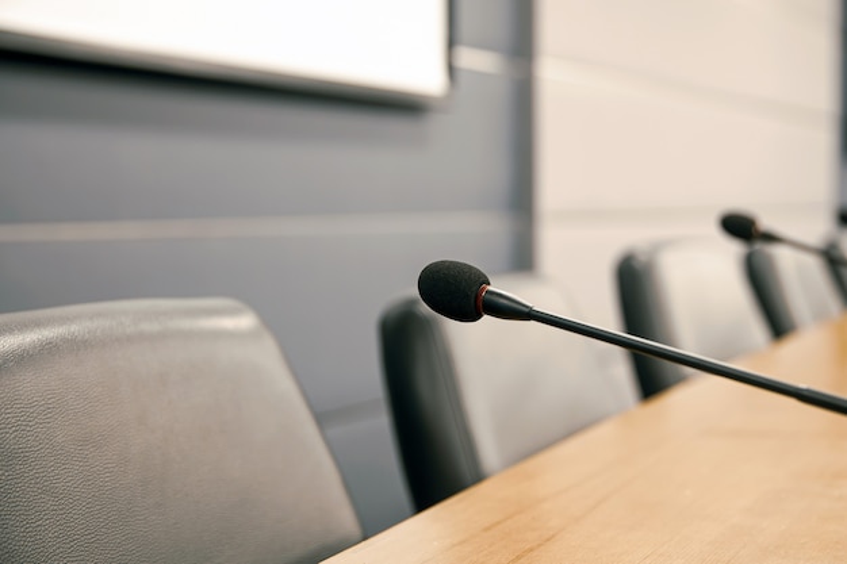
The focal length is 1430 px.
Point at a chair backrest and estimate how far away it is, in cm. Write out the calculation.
Pixel: (486, 390)
Edge pixels: (394, 411), (597, 363)
Size in pixels = √((597 - 394)² + (411 - 363)²) = 209 px
True size ≈ 36.0 cm
Depth = focal length · true size / size in pixels = 1430 · 36.0 / 209 = 246.3 cm
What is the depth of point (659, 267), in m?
3.25
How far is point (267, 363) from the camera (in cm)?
215.1
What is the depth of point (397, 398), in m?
2.45
